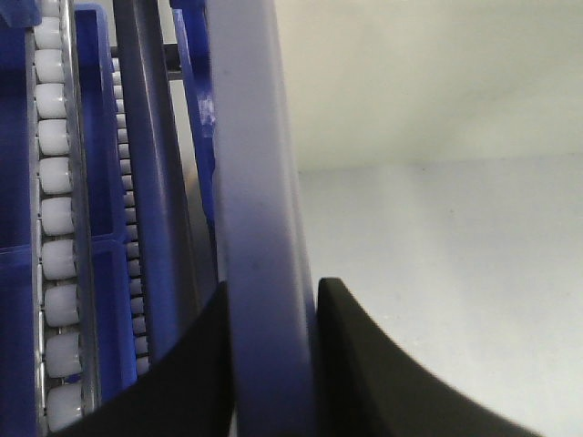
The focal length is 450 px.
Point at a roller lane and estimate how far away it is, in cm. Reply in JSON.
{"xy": [55, 174], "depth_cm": 37.4}
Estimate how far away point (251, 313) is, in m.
0.087
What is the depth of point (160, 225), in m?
0.320
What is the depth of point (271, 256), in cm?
9.1
